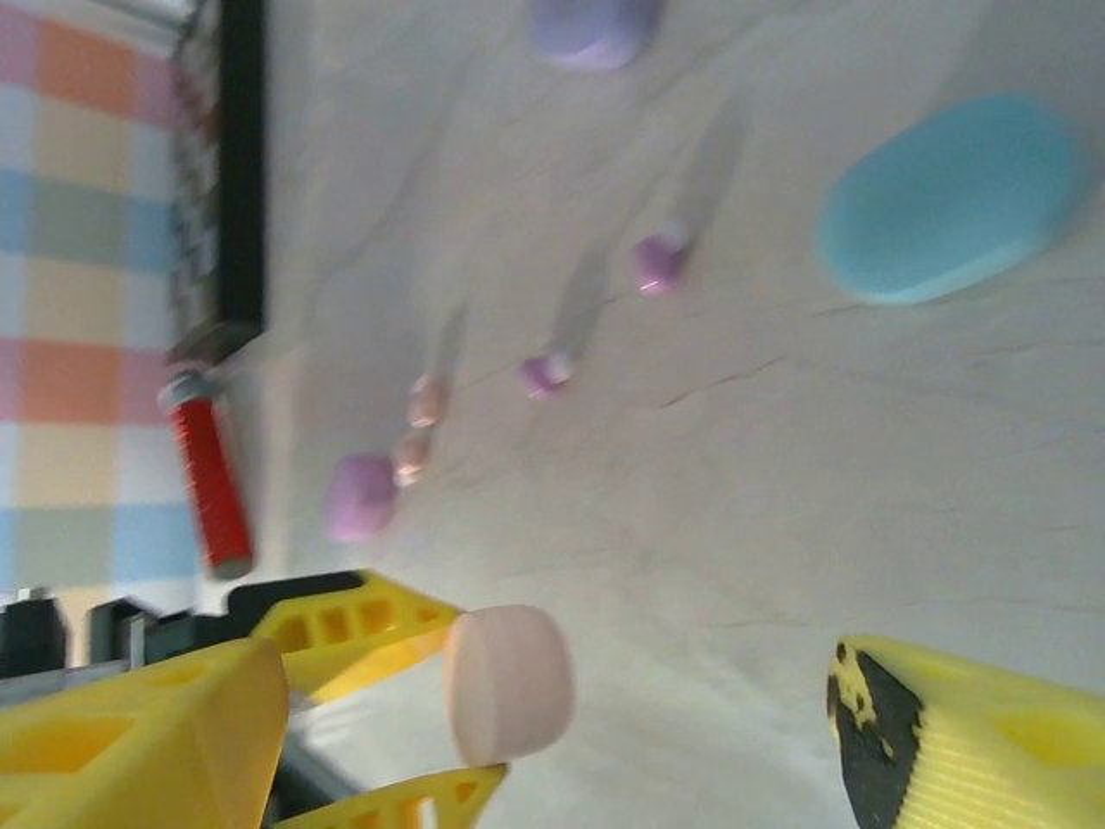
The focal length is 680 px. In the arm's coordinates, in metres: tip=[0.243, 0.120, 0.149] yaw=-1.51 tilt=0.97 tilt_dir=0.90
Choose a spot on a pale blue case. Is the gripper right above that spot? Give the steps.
Pale blue case: at (976, 189)
Spot straight below the gripper: (928, 581)
Error right in the picture ≈ 0.028 m
Error up in the picture ≈ 0.095 m
Picture right, in the arm's axes = (cos(yaw), sin(yaw)) = (cos(-1.51), sin(-1.51)) = (0.061, -0.998)
Picture up, in the arm's axes = (-sin(yaw), cos(yaw)) = (0.998, 0.061)
Move = error right × picture right + error up × picture up = 0.028 × (0.061, -0.998) + 0.095 × (0.998, 0.061) = (0.097, -0.022) m
New position = tip + move = (0.243, 0.120) + (0.097, -0.022) = (0.340, 0.098) m
Length of the move = √(0.097² + (-0.022)²) = 0.099 m
Lined up (within 0.02 m)? 0.099 ≥ 0.02, so no
